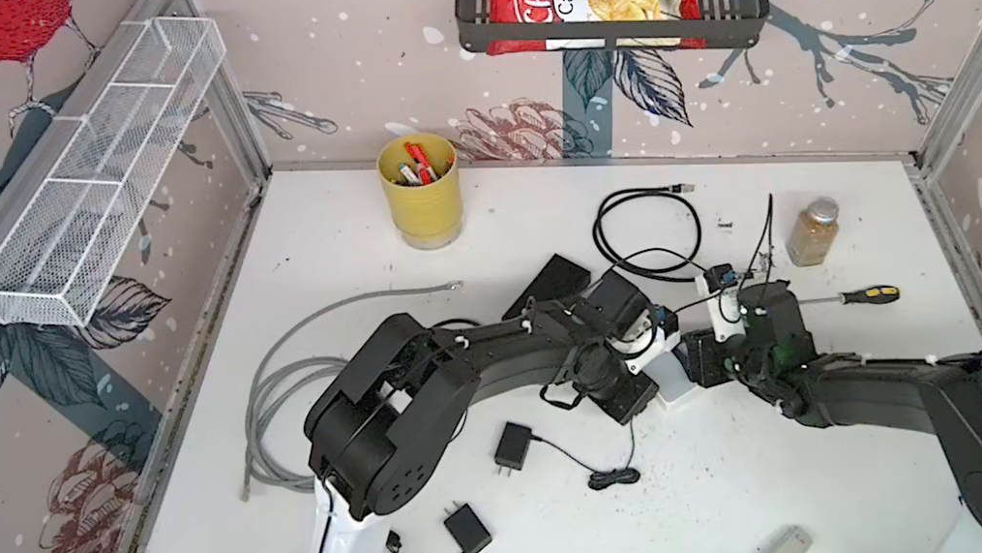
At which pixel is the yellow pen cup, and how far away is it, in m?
(423, 174), 1.064 m
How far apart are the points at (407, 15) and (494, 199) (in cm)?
32.0
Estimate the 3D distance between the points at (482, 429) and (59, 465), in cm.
48.4
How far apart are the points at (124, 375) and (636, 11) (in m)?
0.807
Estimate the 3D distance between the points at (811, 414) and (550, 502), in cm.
33.8
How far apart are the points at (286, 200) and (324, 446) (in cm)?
75.6
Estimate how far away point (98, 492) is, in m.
0.852
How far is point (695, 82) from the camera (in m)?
1.173
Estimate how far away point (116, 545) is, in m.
0.881
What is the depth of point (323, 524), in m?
0.560
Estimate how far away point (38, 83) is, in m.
0.771
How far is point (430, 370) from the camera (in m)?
0.564
